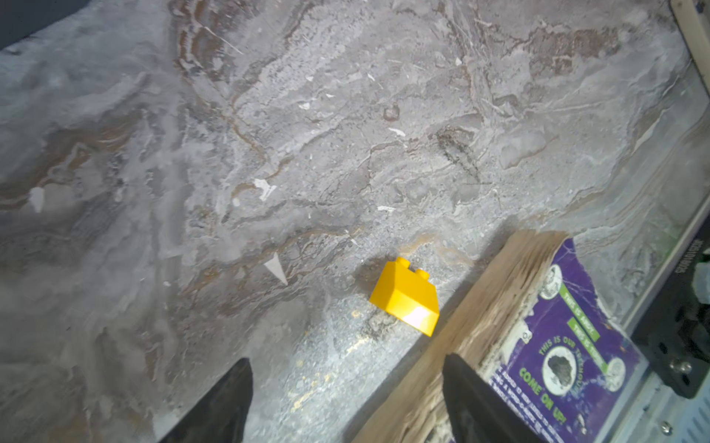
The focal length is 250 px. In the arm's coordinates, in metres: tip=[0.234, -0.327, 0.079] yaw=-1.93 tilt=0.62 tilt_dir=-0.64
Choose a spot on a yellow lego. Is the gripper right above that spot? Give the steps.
Yellow lego: pixel (405, 292)
Going straight down, the gripper lands at: (324, 327)
Offset right in the image ≈ 0.042 m
Offset up in the image ≈ 0.022 m
Image right, in the arm's axes = (cos(yaw), sin(yaw)) = (cos(-1.93), sin(-1.93)) = (-0.352, -0.936)
Image up, in the arm's axes = (-sin(yaw), cos(yaw)) = (0.936, -0.352)
Move = offset right · image right + offset up · image up = 0.042 · (-0.352, -0.936) + 0.022 · (0.936, -0.352) = (0.006, -0.047) m
Target = tip + move = (0.234, -0.327) + (0.006, -0.047) = (0.240, -0.374) m
Distance to move = √(0.006² + (-0.047)²) = 0.047 m
Lined up (within 0.02 m)? 0.047 ≥ 0.02, so no
